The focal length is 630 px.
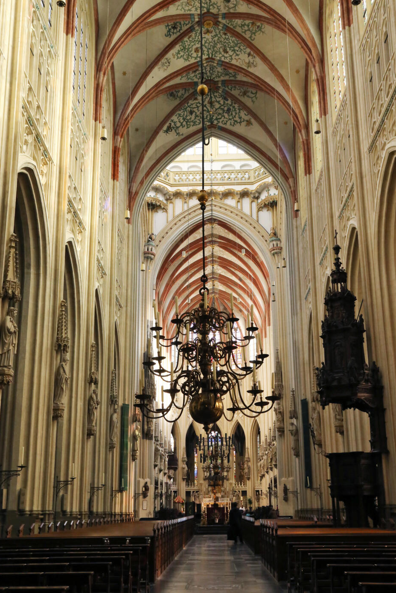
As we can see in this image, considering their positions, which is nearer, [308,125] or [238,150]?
[308,125]

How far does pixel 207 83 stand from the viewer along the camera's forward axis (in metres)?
26.2

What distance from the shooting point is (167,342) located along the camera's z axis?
47697 millimetres

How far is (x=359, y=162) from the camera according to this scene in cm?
1471

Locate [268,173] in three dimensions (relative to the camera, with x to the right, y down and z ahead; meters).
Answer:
(3.57, -6.28, 31.89)

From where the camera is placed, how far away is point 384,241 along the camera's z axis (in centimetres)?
1361

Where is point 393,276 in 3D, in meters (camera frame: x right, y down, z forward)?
(4.20, -0.44, 13.46)

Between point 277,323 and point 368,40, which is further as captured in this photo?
point 277,323

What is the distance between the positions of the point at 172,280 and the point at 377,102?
30800 millimetres

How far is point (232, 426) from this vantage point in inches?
2126

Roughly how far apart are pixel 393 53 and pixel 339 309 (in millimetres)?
5301

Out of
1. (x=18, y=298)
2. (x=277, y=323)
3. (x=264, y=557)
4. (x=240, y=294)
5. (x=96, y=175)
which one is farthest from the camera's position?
(x=240, y=294)

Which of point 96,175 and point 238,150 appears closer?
point 96,175

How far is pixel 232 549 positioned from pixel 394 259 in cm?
1111

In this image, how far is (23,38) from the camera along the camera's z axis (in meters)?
11.4

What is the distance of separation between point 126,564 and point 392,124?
31.8ft

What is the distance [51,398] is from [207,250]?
30.1 meters

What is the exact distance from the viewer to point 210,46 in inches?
953

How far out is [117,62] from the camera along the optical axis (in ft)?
76.5

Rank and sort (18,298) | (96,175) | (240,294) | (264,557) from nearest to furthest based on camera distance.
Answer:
(18,298) → (264,557) → (96,175) → (240,294)

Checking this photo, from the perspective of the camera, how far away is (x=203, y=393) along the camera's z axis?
42.8 feet

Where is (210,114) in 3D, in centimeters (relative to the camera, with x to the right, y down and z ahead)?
(55, -793, 2730)

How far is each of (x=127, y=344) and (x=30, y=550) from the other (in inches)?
770
